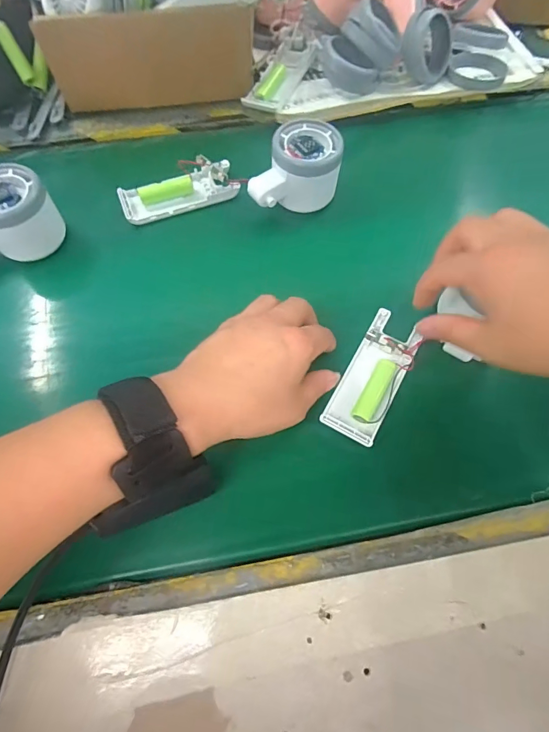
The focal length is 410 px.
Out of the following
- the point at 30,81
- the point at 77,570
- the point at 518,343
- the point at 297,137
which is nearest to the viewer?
the point at 518,343

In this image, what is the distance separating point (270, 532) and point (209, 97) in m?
0.42

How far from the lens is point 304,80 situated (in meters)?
0.43

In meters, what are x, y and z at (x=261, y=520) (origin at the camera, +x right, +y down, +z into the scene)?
(-0.009, 0.102, 0.270)

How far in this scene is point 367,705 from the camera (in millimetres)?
212

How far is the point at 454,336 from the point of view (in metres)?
0.24

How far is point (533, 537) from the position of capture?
249mm

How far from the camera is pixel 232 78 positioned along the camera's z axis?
41.1cm

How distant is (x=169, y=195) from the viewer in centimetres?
37.7

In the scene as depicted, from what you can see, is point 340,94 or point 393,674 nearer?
point 393,674

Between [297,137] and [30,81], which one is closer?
[297,137]

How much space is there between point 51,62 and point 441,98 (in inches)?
15.34

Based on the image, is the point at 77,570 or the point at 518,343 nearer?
the point at 518,343

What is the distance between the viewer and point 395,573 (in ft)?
0.78

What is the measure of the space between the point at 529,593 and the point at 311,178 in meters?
0.33

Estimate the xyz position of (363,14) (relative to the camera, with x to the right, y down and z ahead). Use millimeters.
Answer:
(83, -327, 387)

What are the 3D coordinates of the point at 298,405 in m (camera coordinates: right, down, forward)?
(0.014, 0.023, 0.243)

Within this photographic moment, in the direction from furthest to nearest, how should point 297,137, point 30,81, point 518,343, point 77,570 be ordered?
point 30,81
point 297,137
point 77,570
point 518,343

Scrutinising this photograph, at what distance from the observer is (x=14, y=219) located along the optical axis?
0.31 m

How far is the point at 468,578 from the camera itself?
238 mm

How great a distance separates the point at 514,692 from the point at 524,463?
0.13m

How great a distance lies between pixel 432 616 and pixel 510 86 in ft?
1.69

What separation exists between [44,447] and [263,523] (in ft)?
0.48
